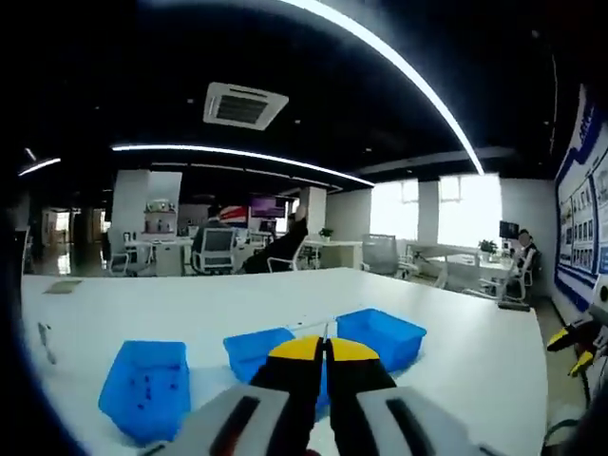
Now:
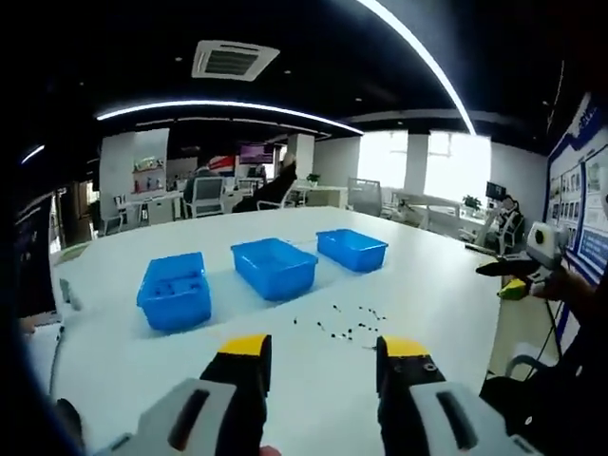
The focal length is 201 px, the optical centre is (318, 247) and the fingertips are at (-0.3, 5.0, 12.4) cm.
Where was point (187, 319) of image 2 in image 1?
[162, 434]
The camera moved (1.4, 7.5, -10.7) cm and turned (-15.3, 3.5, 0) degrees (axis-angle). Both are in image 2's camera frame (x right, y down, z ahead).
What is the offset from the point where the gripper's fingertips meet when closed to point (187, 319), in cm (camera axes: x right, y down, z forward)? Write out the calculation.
In image 1: (162, 434)
Lens distortion: too large to triangulate
Depth ≈ 23.6 cm
Right of the camera ≈ -19.3 cm
Down from the camera ≈ 10.7 cm
Offset = (right, down, depth) - fingertips = (-19.3, 10.7, 23.6) - (-0.3, 5.0, 12.4) = (-19.0, 5.7, 11.2) cm
Between the fingers? no
